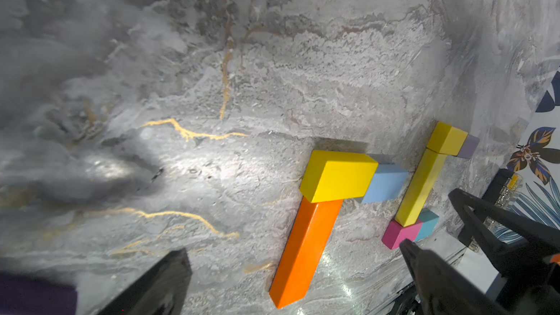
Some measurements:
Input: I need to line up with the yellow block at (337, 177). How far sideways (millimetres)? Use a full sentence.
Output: The left/right gap between the gripper fingers and the yellow block at (337, 177) measures 24 mm right.
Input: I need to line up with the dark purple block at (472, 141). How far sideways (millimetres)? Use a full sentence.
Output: The left/right gap between the gripper fingers and the dark purple block at (472, 141) measures 220 mm right.
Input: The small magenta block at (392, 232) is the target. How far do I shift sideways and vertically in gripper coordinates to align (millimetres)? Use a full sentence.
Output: The sideways and vertical offset from the gripper's axis to the small magenta block at (392, 232) is 106 mm right and 140 mm down.
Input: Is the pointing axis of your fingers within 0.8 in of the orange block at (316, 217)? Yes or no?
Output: no
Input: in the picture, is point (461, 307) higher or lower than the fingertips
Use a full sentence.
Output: Point (461, 307) is lower in the picture.
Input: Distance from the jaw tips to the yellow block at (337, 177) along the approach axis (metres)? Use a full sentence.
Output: The remaining forward travel before the fingers are even with the yellow block at (337, 177) is 0.070 m.
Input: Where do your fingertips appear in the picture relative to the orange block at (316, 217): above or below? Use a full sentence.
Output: The fingertips appear below the orange block at (316, 217) in the picture.
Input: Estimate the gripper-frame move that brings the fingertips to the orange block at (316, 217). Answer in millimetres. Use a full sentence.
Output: Using the gripper's own axes, the move from the fingertips to the orange block at (316, 217) is 10 mm right, 41 mm down and 64 mm forward.
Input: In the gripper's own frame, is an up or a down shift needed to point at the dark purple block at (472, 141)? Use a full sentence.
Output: In the gripper frame, the vertical direction toward the dark purple block at (472, 141) is down.
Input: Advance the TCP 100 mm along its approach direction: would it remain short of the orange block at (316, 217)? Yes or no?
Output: no
